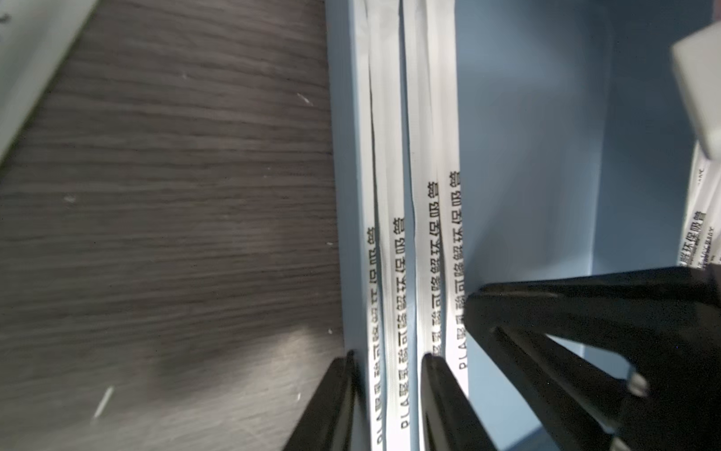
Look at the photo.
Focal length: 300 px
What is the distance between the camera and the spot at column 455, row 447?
62 millimeters.
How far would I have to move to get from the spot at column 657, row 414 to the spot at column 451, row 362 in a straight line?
Just about 71 millimeters.
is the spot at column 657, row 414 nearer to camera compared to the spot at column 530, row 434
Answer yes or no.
yes
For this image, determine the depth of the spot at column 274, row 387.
Looks like 117 millimeters.
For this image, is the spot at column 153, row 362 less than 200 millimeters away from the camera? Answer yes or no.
yes
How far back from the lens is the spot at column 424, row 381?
89 millimeters or so.
